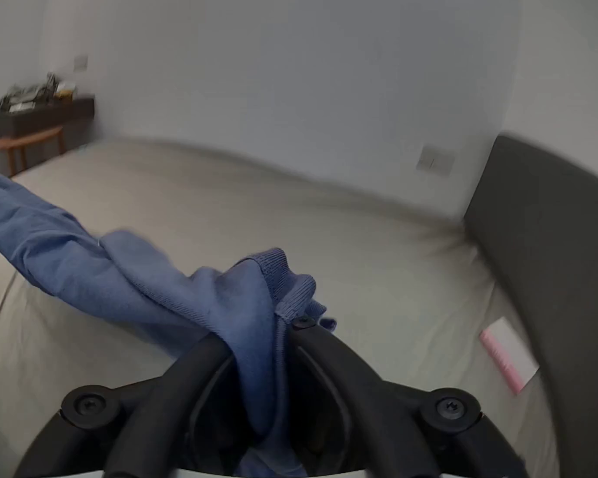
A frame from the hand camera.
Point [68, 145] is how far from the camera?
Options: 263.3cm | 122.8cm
122.8cm
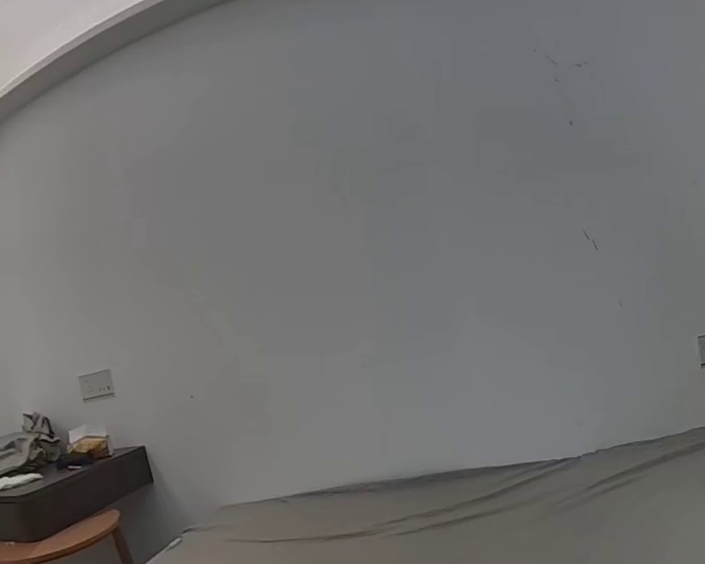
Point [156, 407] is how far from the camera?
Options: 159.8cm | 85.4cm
159.8cm
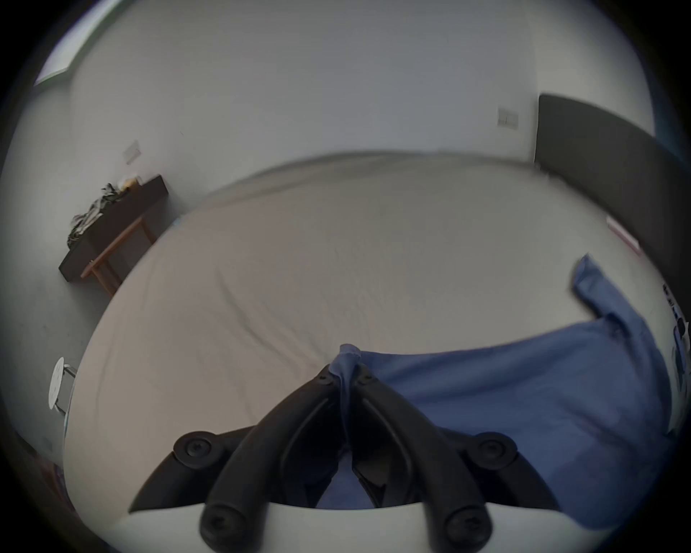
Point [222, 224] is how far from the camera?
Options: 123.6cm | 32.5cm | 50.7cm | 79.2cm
50.7cm
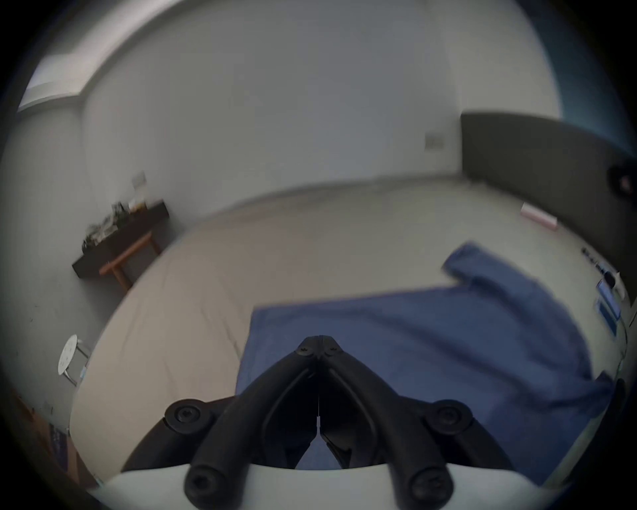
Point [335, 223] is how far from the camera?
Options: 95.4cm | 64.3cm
64.3cm
